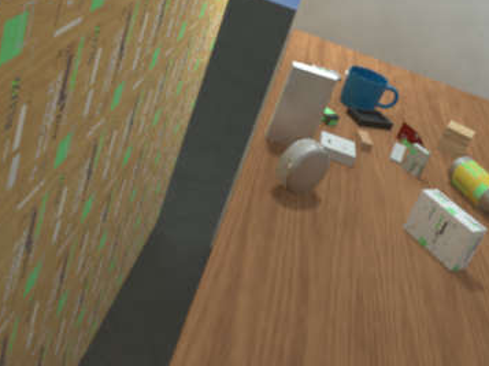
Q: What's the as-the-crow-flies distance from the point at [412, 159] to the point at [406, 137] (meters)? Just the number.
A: 0.137
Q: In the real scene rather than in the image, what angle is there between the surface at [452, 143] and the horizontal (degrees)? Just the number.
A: 90
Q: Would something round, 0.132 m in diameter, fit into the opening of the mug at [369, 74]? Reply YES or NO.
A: NO
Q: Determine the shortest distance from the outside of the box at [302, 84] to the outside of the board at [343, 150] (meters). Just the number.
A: 0.018
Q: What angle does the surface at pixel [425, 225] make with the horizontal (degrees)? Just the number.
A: 90
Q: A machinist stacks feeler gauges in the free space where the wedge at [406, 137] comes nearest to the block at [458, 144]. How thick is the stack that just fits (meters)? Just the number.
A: 0.043
